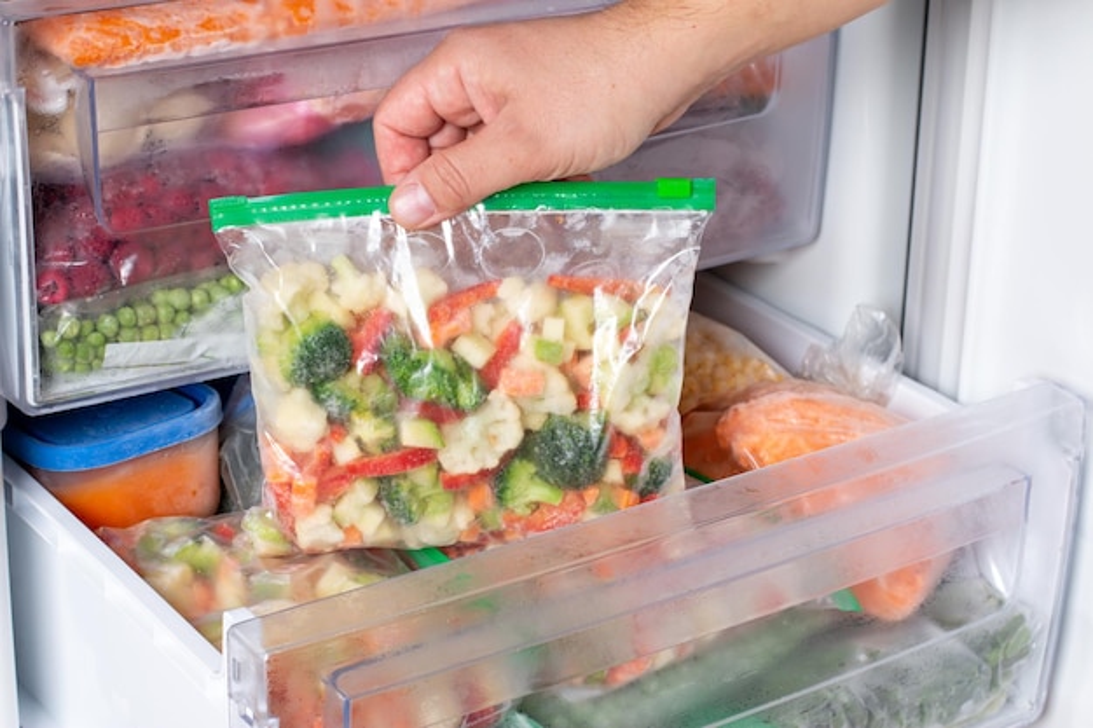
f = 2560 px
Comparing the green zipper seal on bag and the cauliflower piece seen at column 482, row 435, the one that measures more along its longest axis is the green zipper seal on bag.
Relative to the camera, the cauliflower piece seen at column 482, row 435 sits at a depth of 4ft.
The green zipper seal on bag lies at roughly 4ft from the camera.
